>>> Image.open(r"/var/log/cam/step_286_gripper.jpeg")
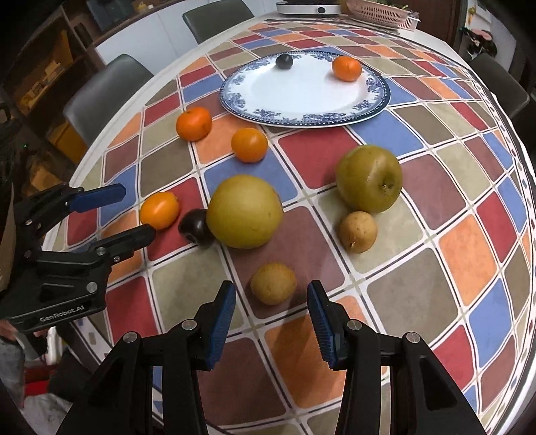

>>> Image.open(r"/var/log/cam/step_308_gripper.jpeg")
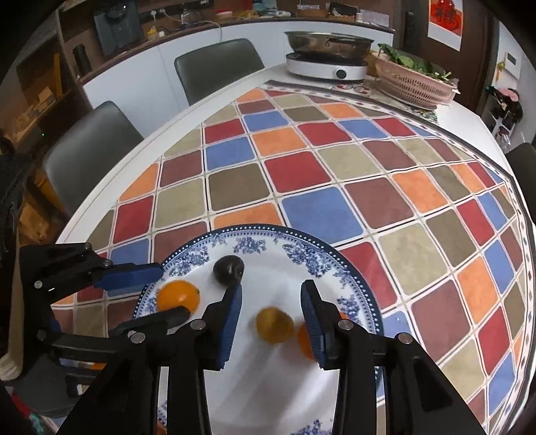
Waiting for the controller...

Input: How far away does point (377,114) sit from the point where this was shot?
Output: 32.6 centimetres
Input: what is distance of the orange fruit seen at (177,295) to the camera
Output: 14.5 centimetres
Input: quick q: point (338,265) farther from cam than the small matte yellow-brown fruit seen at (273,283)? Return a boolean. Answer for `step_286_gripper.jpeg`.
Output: True
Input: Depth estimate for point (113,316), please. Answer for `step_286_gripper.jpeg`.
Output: 14.6 centimetres
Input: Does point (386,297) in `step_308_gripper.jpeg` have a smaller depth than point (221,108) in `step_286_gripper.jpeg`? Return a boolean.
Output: True
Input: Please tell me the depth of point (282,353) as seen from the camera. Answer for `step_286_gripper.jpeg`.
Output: 12.0 centimetres
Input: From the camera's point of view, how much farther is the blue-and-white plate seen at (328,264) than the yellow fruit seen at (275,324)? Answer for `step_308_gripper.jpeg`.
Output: 3.2 centimetres
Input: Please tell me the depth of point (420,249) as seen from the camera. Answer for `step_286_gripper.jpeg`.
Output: 12.8 centimetres
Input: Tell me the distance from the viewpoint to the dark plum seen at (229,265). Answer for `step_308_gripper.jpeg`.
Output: 16.2 centimetres
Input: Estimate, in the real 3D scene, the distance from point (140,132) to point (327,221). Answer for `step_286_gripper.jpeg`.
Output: 29.8 centimetres
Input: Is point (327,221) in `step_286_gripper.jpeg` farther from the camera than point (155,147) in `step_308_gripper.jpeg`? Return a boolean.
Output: False
